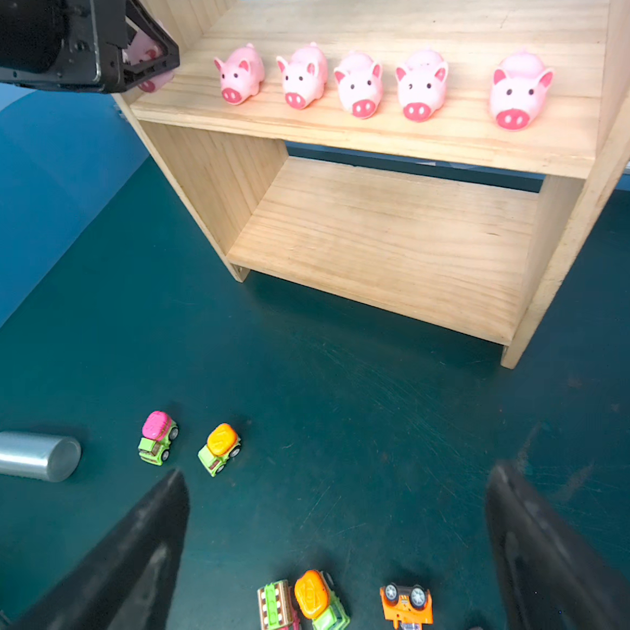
<question>Horizontally in the camera view, the space between the orange vehicle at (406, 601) and the endmost pig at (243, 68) lies on which side of the orange vehicle, left or right?</question>
<answer>left</answer>
<question>If tape were laid horizontally from the left edge of the picture, which would it reach only using more tape, the orange vehicle or the endmost pig?</question>
<answer>the orange vehicle</answer>
